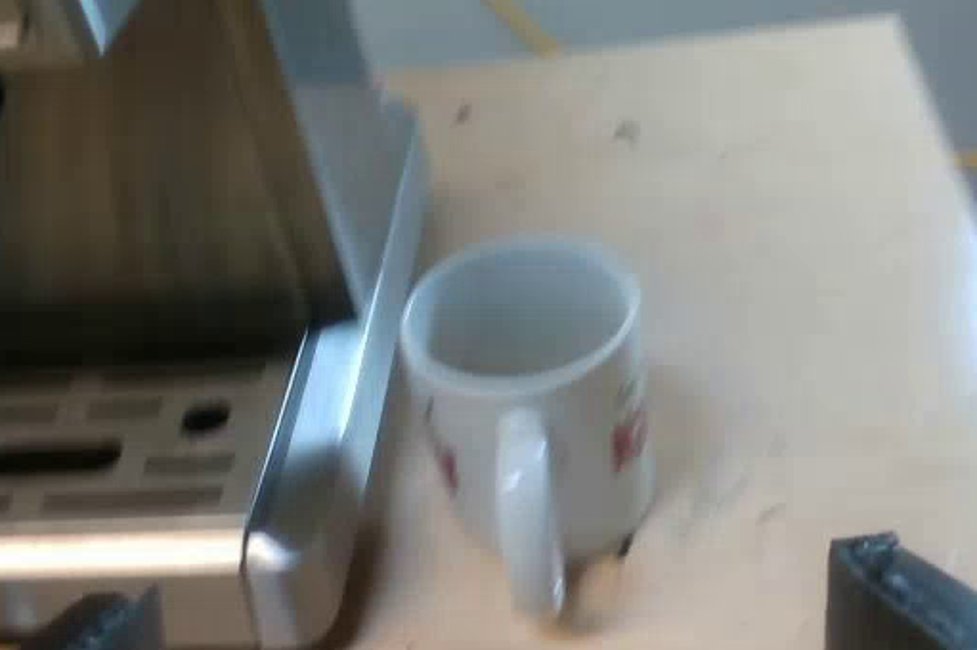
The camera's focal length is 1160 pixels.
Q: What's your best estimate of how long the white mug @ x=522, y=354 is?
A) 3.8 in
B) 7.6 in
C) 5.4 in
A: C)
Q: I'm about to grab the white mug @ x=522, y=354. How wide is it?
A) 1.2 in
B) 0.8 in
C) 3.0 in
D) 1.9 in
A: C)
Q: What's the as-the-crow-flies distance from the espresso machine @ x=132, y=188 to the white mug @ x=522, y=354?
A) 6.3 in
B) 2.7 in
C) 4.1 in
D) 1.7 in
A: A)
